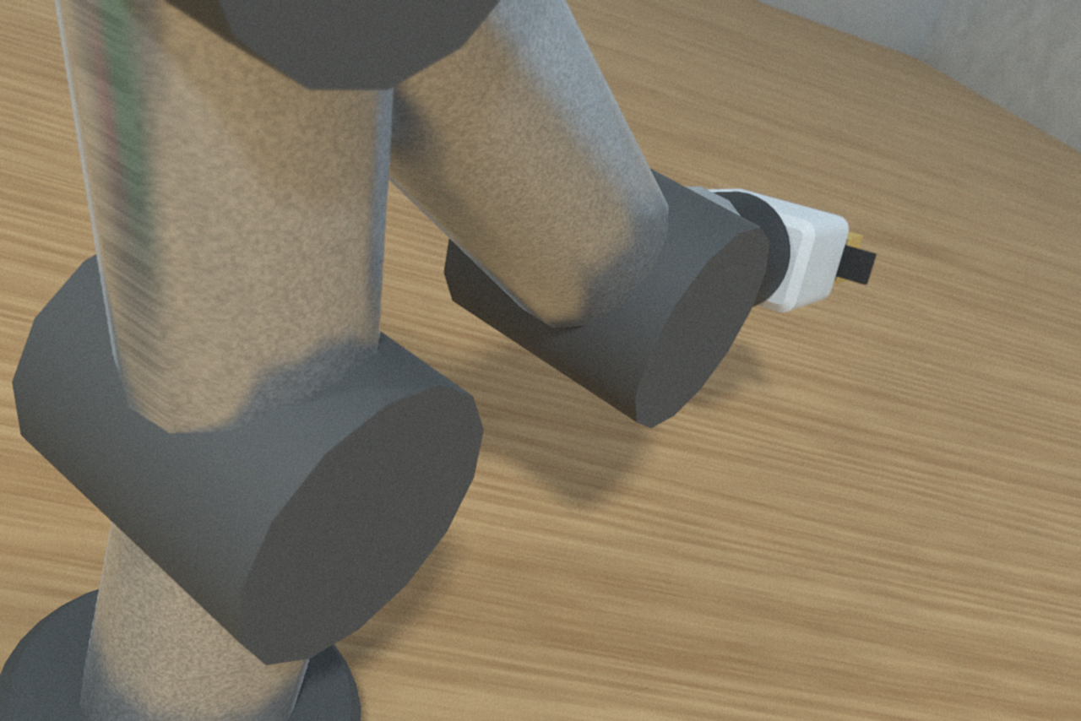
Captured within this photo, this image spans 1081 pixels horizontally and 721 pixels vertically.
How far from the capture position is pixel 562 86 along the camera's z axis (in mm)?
235

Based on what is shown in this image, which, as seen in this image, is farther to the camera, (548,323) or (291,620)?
(548,323)

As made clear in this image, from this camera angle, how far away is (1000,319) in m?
1.078

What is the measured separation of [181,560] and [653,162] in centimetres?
99.3

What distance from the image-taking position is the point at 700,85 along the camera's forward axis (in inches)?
67.06

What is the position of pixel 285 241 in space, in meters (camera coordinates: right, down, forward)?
(-0.047, -0.022, 0.193)

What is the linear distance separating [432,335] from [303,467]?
1.356 feet

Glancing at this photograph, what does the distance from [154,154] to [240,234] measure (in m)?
0.020

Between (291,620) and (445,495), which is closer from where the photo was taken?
(291,620)

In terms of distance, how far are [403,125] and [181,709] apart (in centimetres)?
16.2

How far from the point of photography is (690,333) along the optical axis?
345 mm

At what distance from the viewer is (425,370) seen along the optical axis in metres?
0.246

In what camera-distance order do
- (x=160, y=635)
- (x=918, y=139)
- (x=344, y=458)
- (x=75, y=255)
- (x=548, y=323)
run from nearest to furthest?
1. (x=344, y=458)
2. (x=160, y=635)
3. (x=548, y=323)
4. (x=75, y=255)
5. (x=918, y=139)

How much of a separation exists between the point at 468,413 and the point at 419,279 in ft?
1.448

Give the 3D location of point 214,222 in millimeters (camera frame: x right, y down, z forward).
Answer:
(-58, -25, 186)

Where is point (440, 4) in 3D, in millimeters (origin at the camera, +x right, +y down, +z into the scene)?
(-16, -58, 170)

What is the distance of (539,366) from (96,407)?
1.354 ft

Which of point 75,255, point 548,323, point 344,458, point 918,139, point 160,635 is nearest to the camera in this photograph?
point 344,458

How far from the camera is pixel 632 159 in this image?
0.946ft

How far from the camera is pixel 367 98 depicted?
0.618ft

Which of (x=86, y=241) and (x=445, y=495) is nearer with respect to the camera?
(x=445, y=495)

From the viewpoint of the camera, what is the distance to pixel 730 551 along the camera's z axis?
0.529m

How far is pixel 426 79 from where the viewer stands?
20.3 cm
